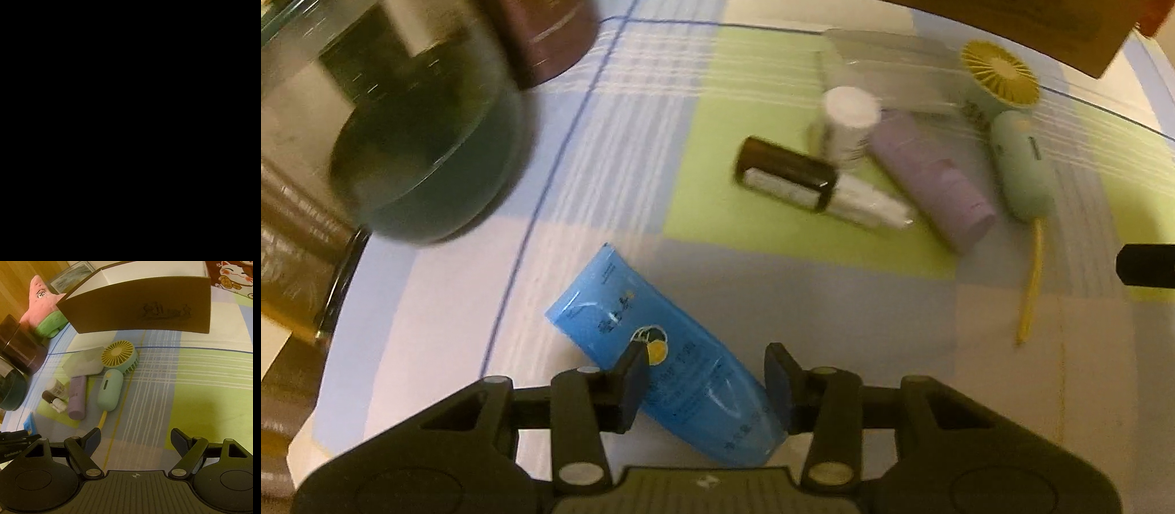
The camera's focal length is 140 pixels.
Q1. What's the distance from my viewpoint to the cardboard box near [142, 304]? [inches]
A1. About 9.1 in from the camera.

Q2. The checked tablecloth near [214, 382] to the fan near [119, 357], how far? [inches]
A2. roughly 6.1 in

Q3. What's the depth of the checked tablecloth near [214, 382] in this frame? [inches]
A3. Estimated at 7.4 in.

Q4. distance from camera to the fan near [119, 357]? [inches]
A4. Depth: 9.3 in.

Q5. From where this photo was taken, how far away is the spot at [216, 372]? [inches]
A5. Its depth is about 7.7 in.

